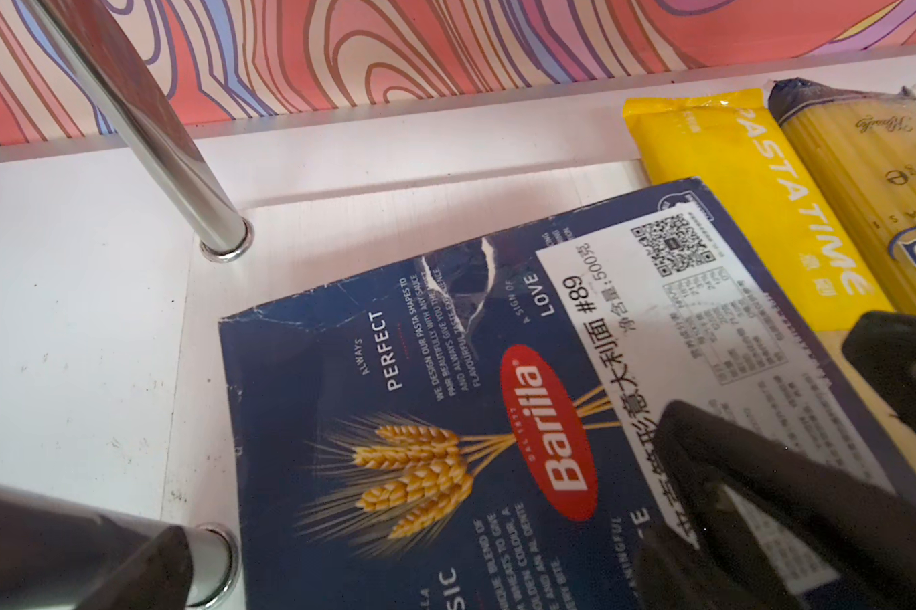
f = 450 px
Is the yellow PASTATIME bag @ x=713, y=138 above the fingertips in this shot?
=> yes
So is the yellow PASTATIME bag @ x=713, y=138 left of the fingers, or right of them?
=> right
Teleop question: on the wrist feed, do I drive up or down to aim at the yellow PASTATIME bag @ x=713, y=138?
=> up
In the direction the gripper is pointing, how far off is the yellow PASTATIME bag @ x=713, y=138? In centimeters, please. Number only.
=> 20.4
